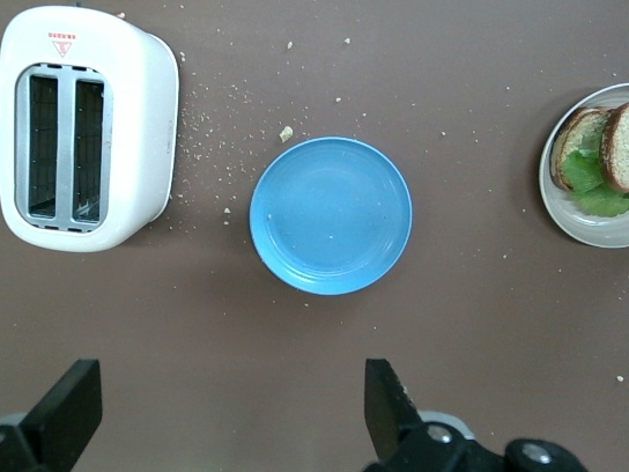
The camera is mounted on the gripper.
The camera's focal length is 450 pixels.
<question>What is the blue plate located at (332, 211)'s position relative to the fingertips, in the tool frame?</question>
<answer>9.7 cm to the right, 1.2 cm up and 40.1 cm forward</answer>
